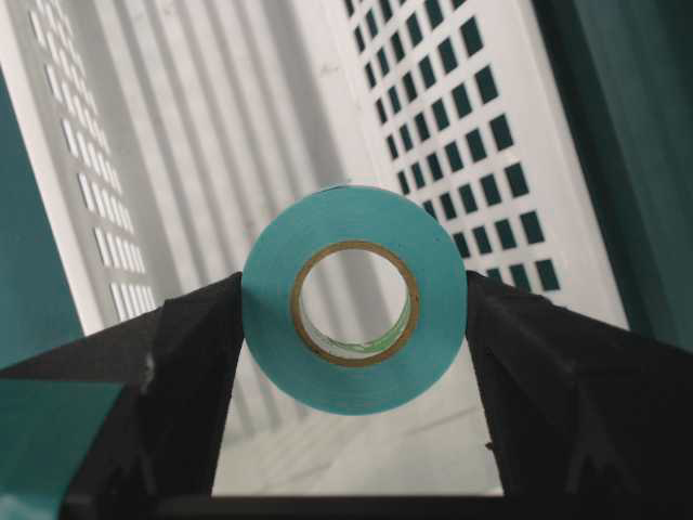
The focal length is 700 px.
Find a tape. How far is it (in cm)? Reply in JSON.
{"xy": [336, 376], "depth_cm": 15.6}
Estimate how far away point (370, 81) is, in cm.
30.4
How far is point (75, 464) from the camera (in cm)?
7.8
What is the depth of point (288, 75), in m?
0.316
